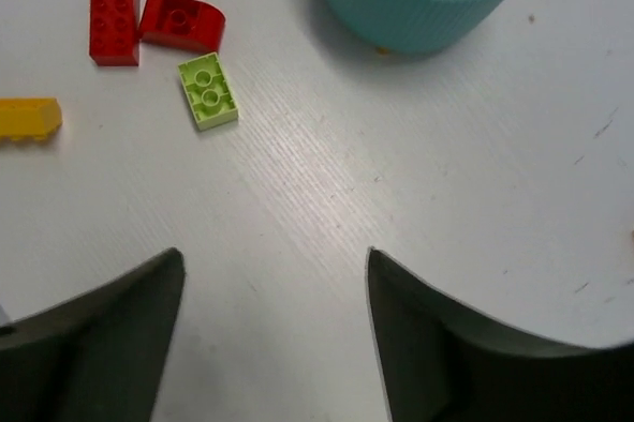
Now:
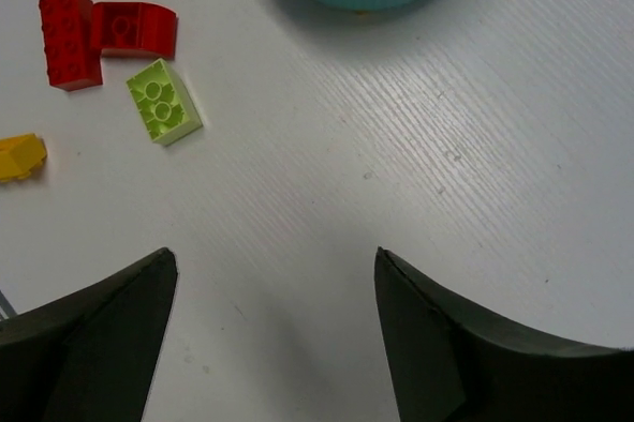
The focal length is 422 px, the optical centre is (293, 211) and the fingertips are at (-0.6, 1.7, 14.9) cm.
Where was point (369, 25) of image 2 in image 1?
[387, 64]
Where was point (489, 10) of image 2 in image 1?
[472, 71]
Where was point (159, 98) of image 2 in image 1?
[208, 85]
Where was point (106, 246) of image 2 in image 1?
[118, 221]
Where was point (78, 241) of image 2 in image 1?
[85, 213]
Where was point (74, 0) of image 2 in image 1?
out of view
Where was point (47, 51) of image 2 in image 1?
[94, 23]
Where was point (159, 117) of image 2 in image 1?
[206, 102]
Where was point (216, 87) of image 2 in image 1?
[254, 88]
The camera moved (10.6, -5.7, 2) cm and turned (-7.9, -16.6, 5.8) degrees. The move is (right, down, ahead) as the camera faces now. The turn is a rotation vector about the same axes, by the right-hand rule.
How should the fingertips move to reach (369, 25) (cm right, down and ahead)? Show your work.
Same point in image 1: (387, 64)
Lens distortion: small
With the camera's turn undone = (387, 64) rotated by (7.9, 16.6, -5.8) degrees = (518, -45)
Disparity in x = 518 - 369 = 149 px
Pixels from centre = 518 - 293 = 225 px
Depth = (focal length * move right - pixels from centre * move ahead) / disparity = (422 * 10.6 - 225 * 2) / 149 = (4473.2 - 450) / 149 = 4023.2 / 149 = 27.0 cm
Right of the camera: about 4.9 cm
Down from the camera: about -12.1 cm
From the fingertips = (right, down, depth) - fingertips = (4.9, -12.1, 27.0) - (-0.6, 1.7, 14.9) = (5.5, -13.8, 12.1) cm
Between the fingers? no
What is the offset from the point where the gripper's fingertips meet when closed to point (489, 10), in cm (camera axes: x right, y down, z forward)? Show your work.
Same point in image 1: (472, 71)
Lens distortion: small
With the camera's turn undone = (472, 71) rotated by (7.9, 16.6, -5.8) degrees = (638, -63)
Disparity in x = 638 - 489 = 149 px
Pixels from centre = 638 - 293 = 345 px
Depth = (focal length * move right - pixels from centre * move ahead) / disparity = (422 * 10.6 - 345 * 2) / 149 = (4473.2 - 690) / 149 = 3783.2 / 149 = 25.4 cm
Right of the camera: about 12.0 cm
Down from the camera: about -12.3 cm
From the fingertips = (right, down, depth) - fingertips = (12.0, -12.3, 25.4) - (-0.6, 1.7, 14.9) = (12.6, -14.0, 10.5) cm
Between the fingers? no
